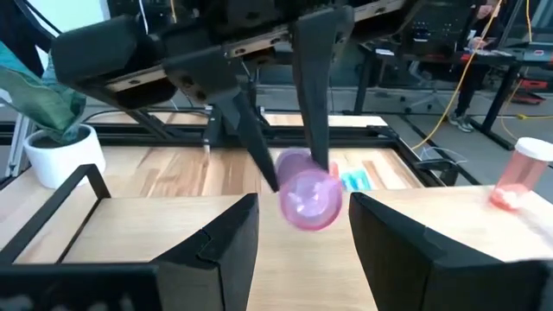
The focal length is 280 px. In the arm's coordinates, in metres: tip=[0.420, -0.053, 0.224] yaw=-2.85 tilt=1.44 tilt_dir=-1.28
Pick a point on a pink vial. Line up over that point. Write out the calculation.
Pink vial: at (532, 154)
Spot straight below the gripper: below the picture
Error right in the picture ≈ 0.192 m
Error up in the picture ≈ 0.110 m
Picture right, in the arm's axes = (cos(yaw), sin(yaw)) = (cos(-2.85), sin(-2.85)) = (-0.958, -0.287)
Picture up, in the arm's axes = (-sin(yaw), cos(yaw)) = (0.287, -0.958)
Move = error right × picture right + error up × picture up = 0.192 × (-0.958, -0.287) + 0.110 × (0.287, -0.958) = (-0.152, -0.160) m
Goal = tip + move = (0.420, -0.053) + (-0.152, -0.160) = (0.268, -0.213) m
Distance to move = √((-0.152)² + (-0.160)²) = 0.221 m
Lined up before moving (within 0.02 m)? 0.221 ≥ 0.02, so no
